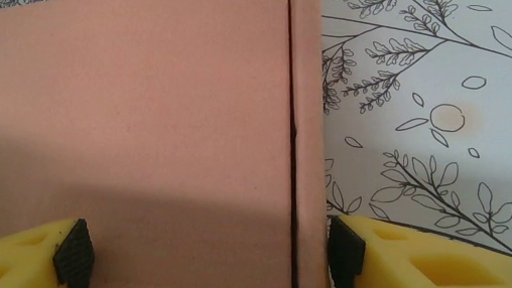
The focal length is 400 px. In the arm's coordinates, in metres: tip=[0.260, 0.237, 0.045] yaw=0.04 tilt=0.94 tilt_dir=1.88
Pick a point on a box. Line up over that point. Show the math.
Box: pixel (149, 111)
Going straight down, the gripper lands at: (210, 236)
Error right in the image ≈ -0.013 m
Error up in the image ≈ 0.031 m
Image right, in the arm's axes = (cos(yaw), sin(yaw)) = (cos(0.04), sin(0.04)) = (0.999, 0.040)
Image up, in the arm's axes = (-sin(yaw), cos(yaw)) = (-0.040, 0.999)
Move = error right × image right + error up × image up = -0.013 × (0.999, 0.040) + 0.031 × (-0.040, 0.999) = (-0.014, 0.030) m
Goal = tip + move = (0.260, 0.237) + (-0.014, 0.030) = (0.246, 0.267) m
Length of the move = √((-0.014)² + 0.030²) = 0.033 m
Lined up before the move (within 0.02 m)? 0.033 ≥ 0.02, so no
